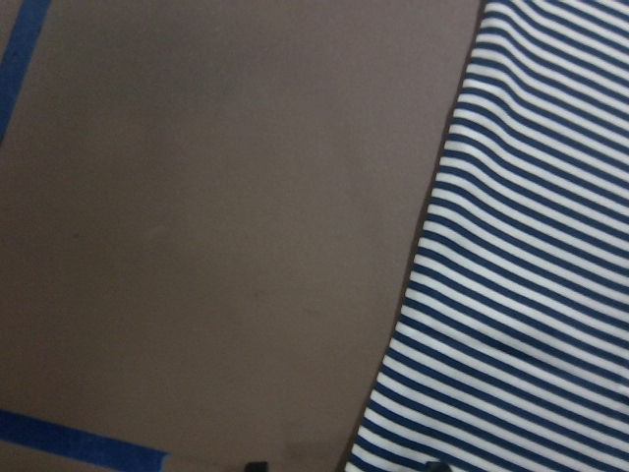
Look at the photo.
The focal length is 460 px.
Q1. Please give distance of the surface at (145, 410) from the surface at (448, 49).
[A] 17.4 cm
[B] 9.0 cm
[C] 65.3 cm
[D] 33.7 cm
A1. A

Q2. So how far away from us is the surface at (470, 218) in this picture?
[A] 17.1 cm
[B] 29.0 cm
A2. A

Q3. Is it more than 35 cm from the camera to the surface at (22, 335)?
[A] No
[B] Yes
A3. A

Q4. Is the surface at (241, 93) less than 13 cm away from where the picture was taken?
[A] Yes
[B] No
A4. B

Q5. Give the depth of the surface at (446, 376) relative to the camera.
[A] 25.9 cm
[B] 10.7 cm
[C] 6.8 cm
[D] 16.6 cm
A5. D

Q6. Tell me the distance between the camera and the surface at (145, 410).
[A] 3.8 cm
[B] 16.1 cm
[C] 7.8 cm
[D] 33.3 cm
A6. B

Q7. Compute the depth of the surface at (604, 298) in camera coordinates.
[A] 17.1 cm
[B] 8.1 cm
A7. A

